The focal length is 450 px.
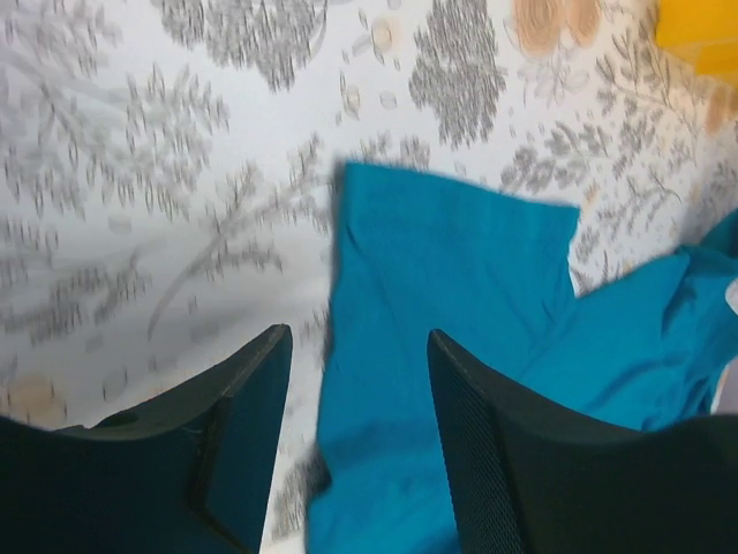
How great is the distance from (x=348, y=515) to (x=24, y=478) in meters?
0.202

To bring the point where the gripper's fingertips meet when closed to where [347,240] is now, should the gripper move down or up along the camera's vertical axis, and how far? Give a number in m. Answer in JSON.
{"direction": "up", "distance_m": 0.034}

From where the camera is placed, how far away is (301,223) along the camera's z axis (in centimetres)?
16.5

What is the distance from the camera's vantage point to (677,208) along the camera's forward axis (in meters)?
0.372

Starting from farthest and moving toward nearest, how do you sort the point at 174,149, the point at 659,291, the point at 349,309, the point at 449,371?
the point at 659,291
the point at 349,309
the point at 174,149
the point at 449,371

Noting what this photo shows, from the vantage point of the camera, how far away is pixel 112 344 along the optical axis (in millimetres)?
137

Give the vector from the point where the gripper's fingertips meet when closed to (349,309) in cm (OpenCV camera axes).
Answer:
(-0.3, -0.6, 3.6)

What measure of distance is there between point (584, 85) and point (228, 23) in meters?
0.203

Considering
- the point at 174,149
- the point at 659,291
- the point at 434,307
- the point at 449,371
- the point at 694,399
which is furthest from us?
the point at 694,399

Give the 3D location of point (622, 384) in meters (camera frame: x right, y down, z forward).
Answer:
(0.217, 0.086, 0.371)

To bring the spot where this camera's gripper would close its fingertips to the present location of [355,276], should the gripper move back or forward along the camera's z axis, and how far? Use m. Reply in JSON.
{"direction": "forward", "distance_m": 0.033}

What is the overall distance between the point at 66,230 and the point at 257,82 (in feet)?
0.235

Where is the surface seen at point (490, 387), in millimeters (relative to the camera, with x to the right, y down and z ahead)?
(27, 22, 92)

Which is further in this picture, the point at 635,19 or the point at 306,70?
the point at 635,19

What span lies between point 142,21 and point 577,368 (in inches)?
12.83

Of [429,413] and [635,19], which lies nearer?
[429,413]

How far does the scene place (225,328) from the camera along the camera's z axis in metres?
0.158

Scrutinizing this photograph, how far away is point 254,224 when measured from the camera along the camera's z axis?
0.154m

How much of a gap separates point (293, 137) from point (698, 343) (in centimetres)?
51.9

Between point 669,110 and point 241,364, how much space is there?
356 mm

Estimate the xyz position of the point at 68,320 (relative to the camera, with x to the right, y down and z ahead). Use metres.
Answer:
(-0.083, 0.011, 0.128)

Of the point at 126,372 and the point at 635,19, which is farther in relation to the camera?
the point at 635,19

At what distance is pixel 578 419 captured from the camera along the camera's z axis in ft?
0.249

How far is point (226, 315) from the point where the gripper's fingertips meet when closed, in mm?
46

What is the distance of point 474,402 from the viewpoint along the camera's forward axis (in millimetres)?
85

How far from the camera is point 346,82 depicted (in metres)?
0.162

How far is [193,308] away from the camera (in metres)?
0.149
